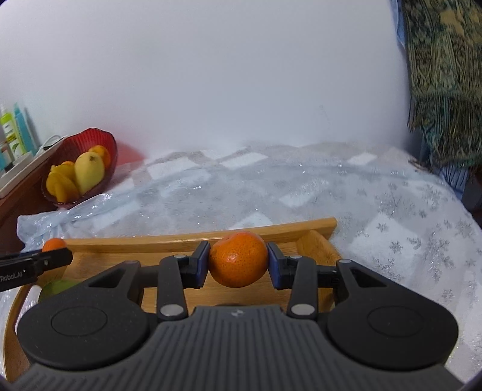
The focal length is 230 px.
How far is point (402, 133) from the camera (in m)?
0.46
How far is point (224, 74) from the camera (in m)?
0.44
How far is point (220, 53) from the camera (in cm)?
41.1
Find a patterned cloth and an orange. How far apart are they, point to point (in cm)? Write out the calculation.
Patterned cloth: at (404, 224), depth ≈ 22.0 cm
Orange: at (238, 258), depth ≈ 11.5 cm
Offset in the image plane ≈ 20.4 cm
Depth offset = 22.0 - 11.5 = 10.5 cm
Straight-line distance = sqrt(offset in the image plane^2 + depth offset^2) = sqrt(20.4^2 + 10.5^2) = 22.9 cm
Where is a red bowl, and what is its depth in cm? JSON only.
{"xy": [74, 146], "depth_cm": 47.5}
